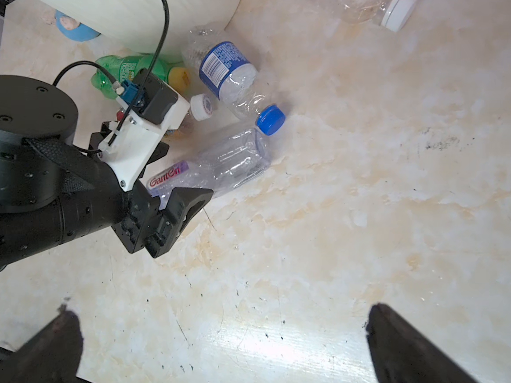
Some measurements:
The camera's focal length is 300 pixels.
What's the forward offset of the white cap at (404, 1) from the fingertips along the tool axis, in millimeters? roughly 252 millimeters
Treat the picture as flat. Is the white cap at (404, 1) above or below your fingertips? above
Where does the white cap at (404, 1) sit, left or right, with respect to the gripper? right
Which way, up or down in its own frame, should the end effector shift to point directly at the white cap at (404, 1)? up
